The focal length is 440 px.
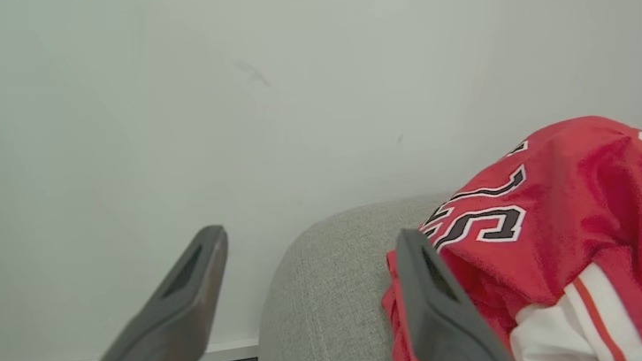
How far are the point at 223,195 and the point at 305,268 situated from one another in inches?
8.11

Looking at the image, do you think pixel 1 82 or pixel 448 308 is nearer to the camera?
pixel 448 308

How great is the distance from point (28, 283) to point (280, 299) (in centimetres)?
35.8

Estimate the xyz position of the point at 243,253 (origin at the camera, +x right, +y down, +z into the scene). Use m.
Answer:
(-0.100, 0.092, 0.533)

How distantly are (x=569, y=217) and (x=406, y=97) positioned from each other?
323 mm

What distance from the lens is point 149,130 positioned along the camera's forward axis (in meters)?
0.453

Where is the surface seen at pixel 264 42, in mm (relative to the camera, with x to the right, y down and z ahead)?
(-59, -138, 442)

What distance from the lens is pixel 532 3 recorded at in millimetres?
473

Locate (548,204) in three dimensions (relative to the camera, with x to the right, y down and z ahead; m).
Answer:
(0.107, 0.012, 0.203)

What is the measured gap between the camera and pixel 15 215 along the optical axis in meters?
0.459

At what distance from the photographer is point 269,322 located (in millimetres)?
334

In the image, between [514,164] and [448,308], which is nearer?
[448,308]

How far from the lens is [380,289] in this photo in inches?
10.60

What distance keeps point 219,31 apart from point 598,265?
0.379 meters

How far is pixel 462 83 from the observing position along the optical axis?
0.497 m

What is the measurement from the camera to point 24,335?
1.703ft

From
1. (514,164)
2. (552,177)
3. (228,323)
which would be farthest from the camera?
(228,323)

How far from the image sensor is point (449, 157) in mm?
531

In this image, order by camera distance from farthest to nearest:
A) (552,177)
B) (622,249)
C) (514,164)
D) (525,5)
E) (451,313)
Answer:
1. (525,5)
2. (514,164)
3. (552,177)
4. (622,249)
5. (451,313)

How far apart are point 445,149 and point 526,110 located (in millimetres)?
107

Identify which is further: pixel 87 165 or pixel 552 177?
pixel 87 165

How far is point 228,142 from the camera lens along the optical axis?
47.4 cm

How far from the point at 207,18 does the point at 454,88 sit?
10.92 inches
